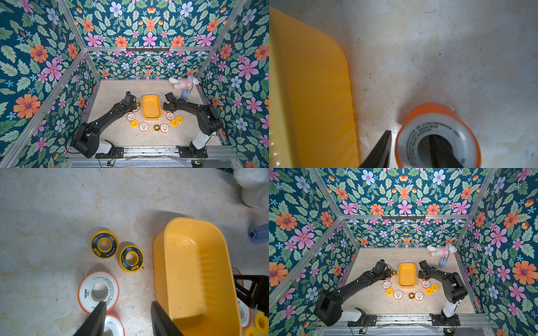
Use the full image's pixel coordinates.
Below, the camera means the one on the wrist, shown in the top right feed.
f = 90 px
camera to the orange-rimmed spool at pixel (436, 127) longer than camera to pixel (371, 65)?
no
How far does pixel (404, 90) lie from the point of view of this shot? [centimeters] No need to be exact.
11 centimeters
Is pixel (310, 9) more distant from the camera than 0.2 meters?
no
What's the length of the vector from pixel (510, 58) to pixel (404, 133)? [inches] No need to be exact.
5 inches
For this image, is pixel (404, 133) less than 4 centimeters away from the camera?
no
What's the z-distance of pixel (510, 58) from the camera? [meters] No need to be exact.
0.09 meters
